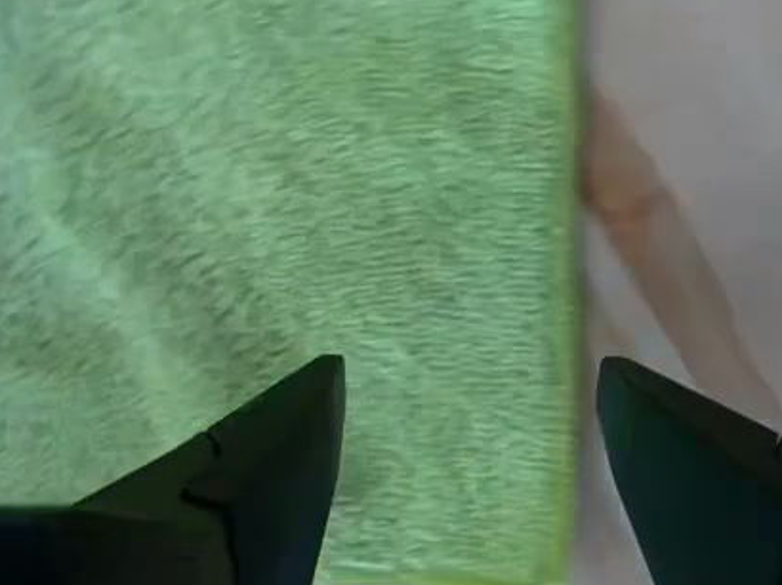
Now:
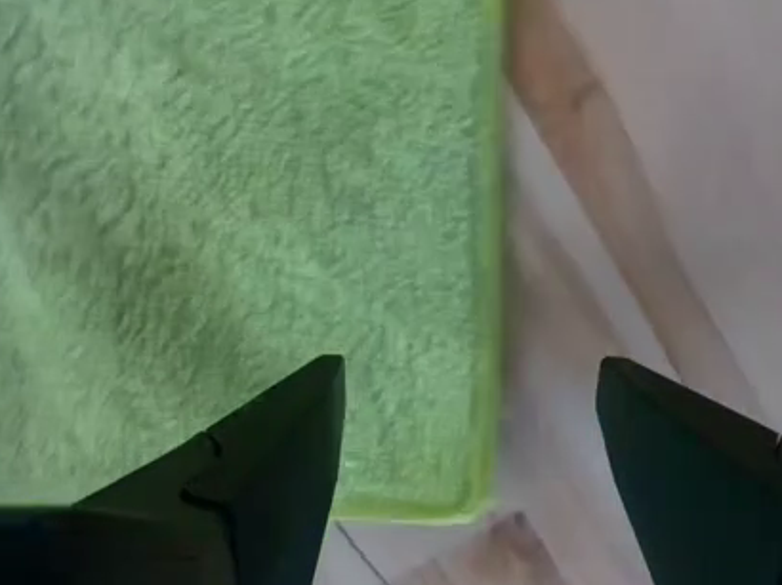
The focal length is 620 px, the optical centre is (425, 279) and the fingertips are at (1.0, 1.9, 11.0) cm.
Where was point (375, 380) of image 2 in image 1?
[456, 459]
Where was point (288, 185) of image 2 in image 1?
[377, 280]
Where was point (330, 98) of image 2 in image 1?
[415, 203]
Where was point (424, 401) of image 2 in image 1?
[501, 481]
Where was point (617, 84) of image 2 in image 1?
[682, 190]
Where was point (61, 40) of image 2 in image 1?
[192, 157]
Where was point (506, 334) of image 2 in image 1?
[579, 422]
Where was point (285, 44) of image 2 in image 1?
[375, 157]
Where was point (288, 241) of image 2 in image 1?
[377, 330]
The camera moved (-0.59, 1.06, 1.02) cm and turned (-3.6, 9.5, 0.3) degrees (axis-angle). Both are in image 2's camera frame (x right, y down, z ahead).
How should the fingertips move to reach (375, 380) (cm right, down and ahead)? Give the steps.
Match in image 1: (456, 459)
Lens distortion: small
Corrected for the turn = (456, 459) rotated by (3.6, -9.5, -0.3) degrees = (354, 418)
Shift in y = 418 − 380 = 38 px
Pixels from centre = 418 − 279 = 139 px
Depth = (focal length × move down − pixels from centre × move ahead) ÷ shift = (620 × 1.06 − 139 × 1.02) ÷ 38 = (657.2 − 141.78) ÷ 38 = 515.42 ÷ 38 = 13.6 cm
Right of the camera = (x − centre x) × depth ÷ focal length = (375 − 425) × 13.6 ÷ 620 = -1.1 cm
Down from the camera = (y − centre y) × depth ÷ focal length = (380 − 279) × 13.6 ÷ 620 = 2.2 cm
Offset = (right, down, depth) − fingertips = (-1.1, 2.2, 13.6) − (1.0, 1.9, 11.0) = (-2.1, 0.3, 2.6) cm
Is that point where the fingertips would close? no
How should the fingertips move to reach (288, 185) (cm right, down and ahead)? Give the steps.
Match in image 1: (377, 280)
Lens distortion: small
Corrected for the turn = (377, 280) rotated by (3.6, -9.5, -0.3) degrees = (271, 241)
Shift in y = 241 − 185 = 56 px
Pixels from centre = 241 − 279 = -38 px
Depth = (focal length × move down − pixels from centre × move ahead) ÷ shift = (620 × 1.06 − (-38) × 1.02) ÷ 56 = (657.2 − (-38.76)) ÷ 56 = 695.96 ÷ 56 = 12.4 cm
Right of the camera = (x − centre x) × depth ÷ focal length = (288 − 425) × 12.4 ÷ 620 = -2.7 cm
Down from the camera = (y − centre y) × depth ÷ focal length = (185 − 279) × 12.4 ÷ 620 = -1.9 cm
Offset = (right, down, depth) − fingertips = (-2.7, -1.9, 12.4) − (1.0, 1.9, 11.0) = (-3.7, -3.8, 1.4) cm
Is that point where the fingertips would close? no
